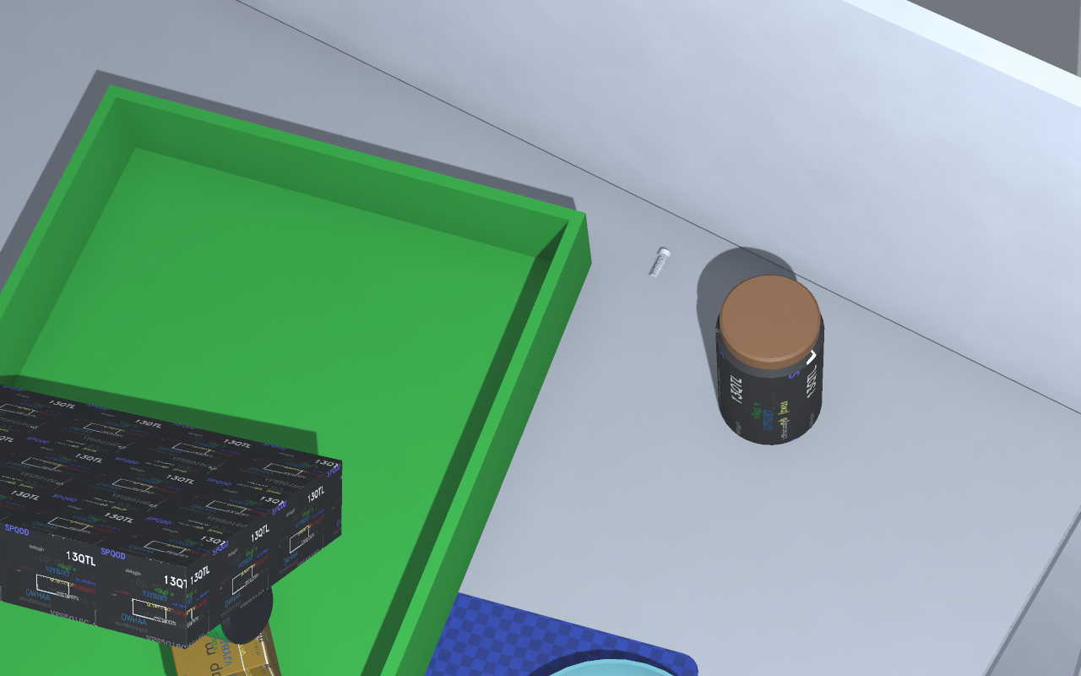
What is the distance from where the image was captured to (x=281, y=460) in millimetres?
1787

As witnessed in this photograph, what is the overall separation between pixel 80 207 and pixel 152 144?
3.56 inches

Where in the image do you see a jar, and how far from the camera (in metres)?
(769, 359), 1.810 metres

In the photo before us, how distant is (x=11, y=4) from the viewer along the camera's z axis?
218.1cm

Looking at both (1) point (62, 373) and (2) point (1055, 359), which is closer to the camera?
(2) point (1055, 359)

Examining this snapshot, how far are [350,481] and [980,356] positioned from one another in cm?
48.2

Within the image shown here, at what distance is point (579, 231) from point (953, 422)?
1.027 feet

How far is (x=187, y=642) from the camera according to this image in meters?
1.64

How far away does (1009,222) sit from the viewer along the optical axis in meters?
1.76

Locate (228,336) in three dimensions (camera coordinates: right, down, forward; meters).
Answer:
(-0.242, -0.001, 2.002)

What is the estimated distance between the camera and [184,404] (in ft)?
6.48

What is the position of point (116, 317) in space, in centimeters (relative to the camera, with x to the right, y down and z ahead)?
(-33.2, -1.6, 201.9)

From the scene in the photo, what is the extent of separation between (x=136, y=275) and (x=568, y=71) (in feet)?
1.26

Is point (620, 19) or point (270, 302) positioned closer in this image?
point (620, 19)

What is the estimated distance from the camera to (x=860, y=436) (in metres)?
1.92

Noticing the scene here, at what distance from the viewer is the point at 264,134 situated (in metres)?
2.00

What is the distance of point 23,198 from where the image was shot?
2084 mm
